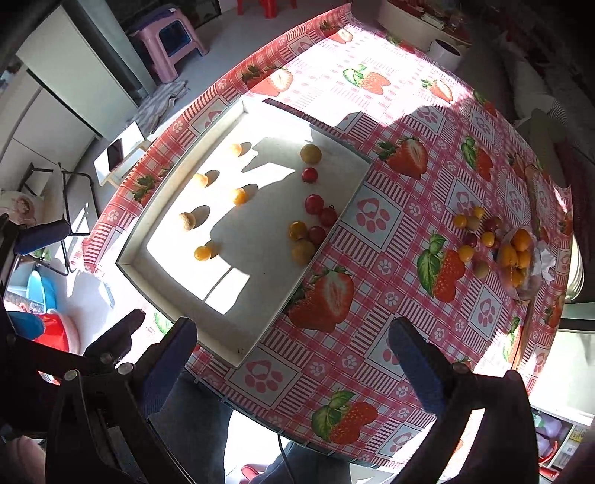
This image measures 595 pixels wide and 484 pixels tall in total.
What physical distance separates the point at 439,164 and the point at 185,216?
0.374 m

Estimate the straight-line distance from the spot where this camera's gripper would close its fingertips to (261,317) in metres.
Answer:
0.139

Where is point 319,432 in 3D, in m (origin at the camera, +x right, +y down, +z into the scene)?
(0.037, 0.238, 0.238)

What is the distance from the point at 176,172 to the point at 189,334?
236 millimetres

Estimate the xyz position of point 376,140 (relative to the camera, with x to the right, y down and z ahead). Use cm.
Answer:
(12.5, -16.8, 29.1)

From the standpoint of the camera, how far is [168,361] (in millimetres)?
75

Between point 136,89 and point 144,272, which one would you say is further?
point 136,89

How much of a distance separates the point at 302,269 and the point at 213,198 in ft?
0.470

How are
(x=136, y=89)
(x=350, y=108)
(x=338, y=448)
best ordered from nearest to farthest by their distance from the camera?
(x=338, y=448), (x=350, y=108), (x=136, y=89)

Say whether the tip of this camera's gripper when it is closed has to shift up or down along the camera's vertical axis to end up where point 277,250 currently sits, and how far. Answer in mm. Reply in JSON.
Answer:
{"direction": "up", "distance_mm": 41}

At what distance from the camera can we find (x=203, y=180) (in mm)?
269

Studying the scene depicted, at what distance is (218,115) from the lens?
25.6 cm

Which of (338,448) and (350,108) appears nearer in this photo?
(338,448)

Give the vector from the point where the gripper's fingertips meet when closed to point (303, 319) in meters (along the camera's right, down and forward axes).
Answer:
(0.012, 0.040, 0.132)

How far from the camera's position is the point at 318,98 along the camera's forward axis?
30.1 cm

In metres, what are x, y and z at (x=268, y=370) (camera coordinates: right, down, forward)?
(-0.028, 0.141, 0.253)

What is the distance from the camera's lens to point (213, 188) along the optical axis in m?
0.277

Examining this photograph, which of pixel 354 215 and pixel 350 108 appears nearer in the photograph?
pixel 354 215

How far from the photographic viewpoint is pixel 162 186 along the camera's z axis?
247 millimetres

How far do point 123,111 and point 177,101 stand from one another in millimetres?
352

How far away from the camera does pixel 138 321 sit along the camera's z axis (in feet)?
0.376

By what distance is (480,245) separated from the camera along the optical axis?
0.270 meters

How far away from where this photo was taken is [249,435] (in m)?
0.723

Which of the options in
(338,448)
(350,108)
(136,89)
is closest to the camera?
(338,448)

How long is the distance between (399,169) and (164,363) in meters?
0.334

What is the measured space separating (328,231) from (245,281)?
0.114 m

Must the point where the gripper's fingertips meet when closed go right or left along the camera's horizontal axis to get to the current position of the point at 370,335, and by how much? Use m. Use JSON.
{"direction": "right", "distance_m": 0.096}
